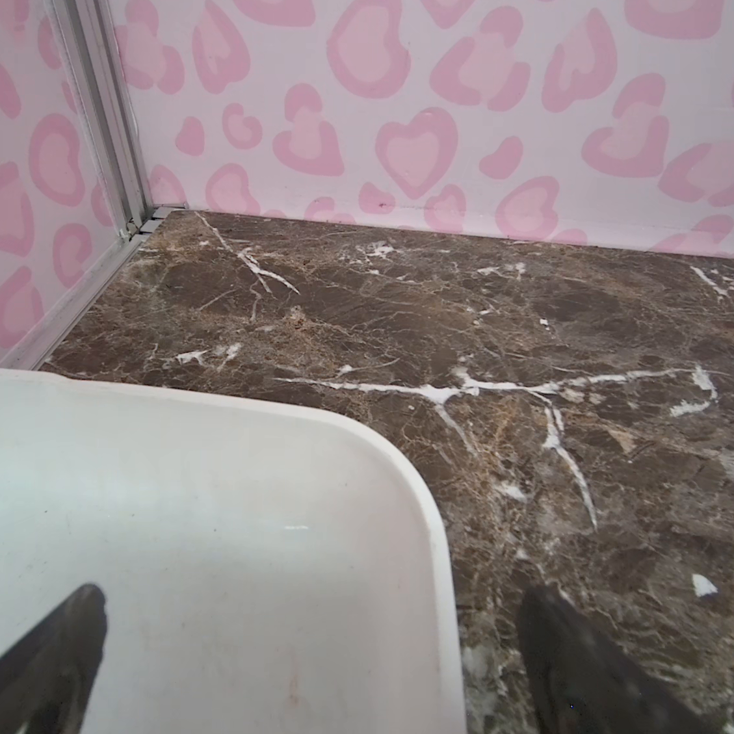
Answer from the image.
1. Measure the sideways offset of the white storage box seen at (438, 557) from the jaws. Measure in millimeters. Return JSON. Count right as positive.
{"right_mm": 38}
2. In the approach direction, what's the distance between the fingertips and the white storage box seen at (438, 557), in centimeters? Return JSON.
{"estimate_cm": 3.2}
